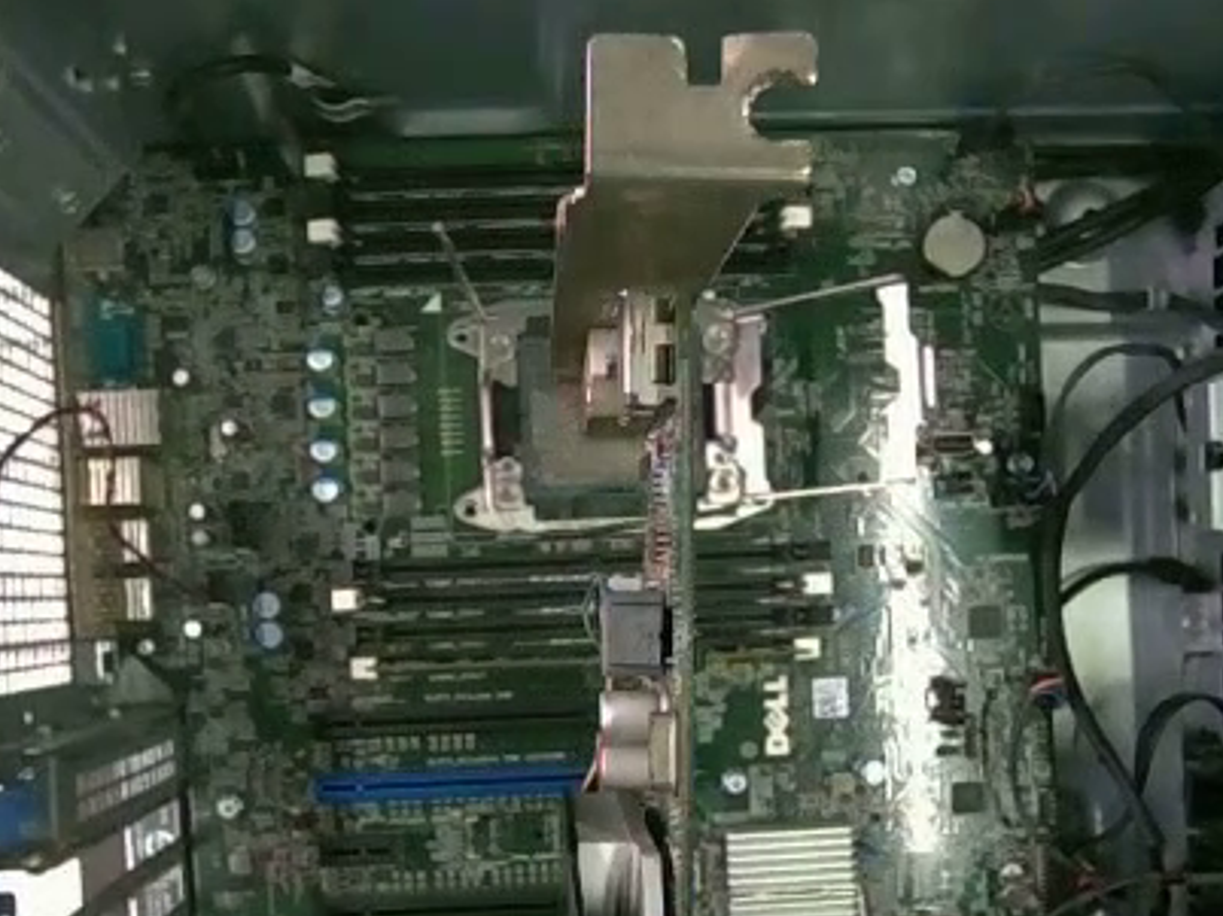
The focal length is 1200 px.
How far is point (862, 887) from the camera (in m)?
0.396
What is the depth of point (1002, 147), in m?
0.390
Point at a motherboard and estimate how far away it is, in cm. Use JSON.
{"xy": [369, 628], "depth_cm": 38.0}
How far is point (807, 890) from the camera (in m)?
0.393
